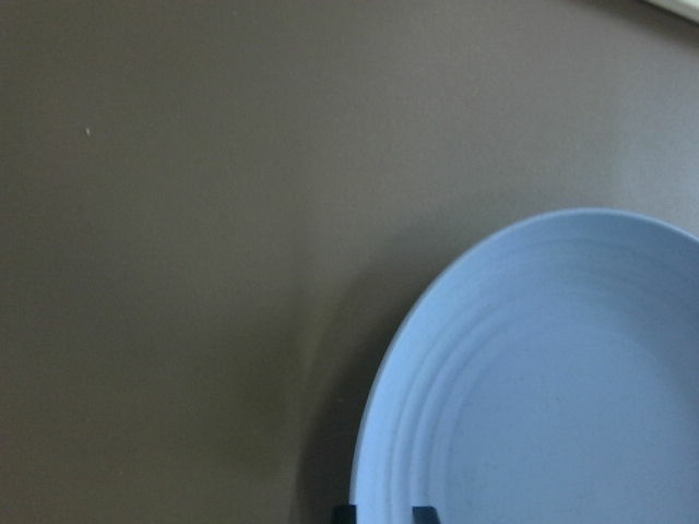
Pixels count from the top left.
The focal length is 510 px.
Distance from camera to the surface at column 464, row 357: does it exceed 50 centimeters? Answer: no
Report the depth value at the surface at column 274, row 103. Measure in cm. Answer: 24.4 centimeters
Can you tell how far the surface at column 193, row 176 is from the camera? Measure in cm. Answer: 22.9 centimeters
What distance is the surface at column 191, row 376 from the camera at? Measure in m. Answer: 0.217 meters
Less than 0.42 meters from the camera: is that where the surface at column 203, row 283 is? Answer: yes
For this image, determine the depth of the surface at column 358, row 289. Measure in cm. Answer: 24.3 centimeters
